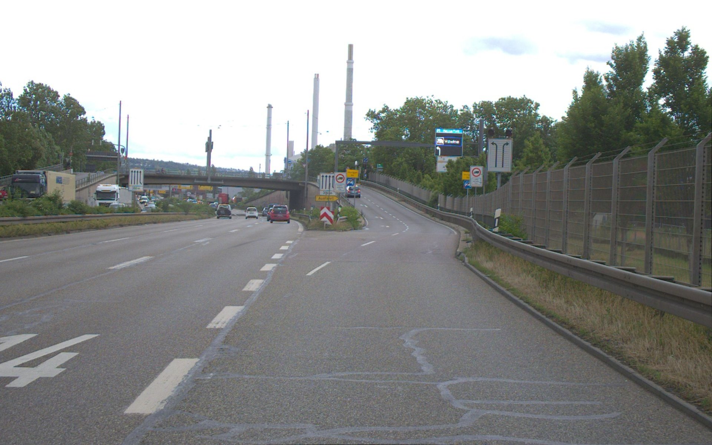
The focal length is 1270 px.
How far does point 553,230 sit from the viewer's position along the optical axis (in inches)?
1106

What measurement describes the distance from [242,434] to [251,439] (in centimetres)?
12

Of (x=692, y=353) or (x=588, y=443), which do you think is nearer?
(x=588, y=443)

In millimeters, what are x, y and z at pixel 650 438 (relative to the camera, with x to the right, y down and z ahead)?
(1893, 1393, 8086)

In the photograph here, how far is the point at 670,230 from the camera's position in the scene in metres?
16.5

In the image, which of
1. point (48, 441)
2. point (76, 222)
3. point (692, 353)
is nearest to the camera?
point (48, 441)

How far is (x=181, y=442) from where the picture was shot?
7771 millimetres

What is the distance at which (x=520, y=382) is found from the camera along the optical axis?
10513 millimetres

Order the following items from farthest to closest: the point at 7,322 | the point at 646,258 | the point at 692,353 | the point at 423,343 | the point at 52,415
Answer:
the point at 646,258, the point at 7,322, the point at 423,343, the point at 692,353, the point at 52,415

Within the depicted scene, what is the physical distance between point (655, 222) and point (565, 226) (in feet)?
29.2

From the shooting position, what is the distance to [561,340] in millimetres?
13830

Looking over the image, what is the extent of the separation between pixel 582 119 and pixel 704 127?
850cm

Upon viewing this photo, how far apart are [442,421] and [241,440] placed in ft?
4.74

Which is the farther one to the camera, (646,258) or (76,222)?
(76,222)

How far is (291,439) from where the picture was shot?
7929 mm

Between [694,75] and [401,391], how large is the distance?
18476 mm

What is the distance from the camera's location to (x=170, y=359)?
11.7 metres

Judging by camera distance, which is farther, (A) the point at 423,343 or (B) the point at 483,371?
(A) the point at 423,343

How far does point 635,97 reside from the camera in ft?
112

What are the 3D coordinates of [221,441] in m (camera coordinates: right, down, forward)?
(-0.81, 1.36, 7.78)

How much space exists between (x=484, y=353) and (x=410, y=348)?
0.80m

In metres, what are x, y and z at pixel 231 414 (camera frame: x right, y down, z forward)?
(-0.85, 1.35, 8.78)

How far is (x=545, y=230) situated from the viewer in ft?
96.3
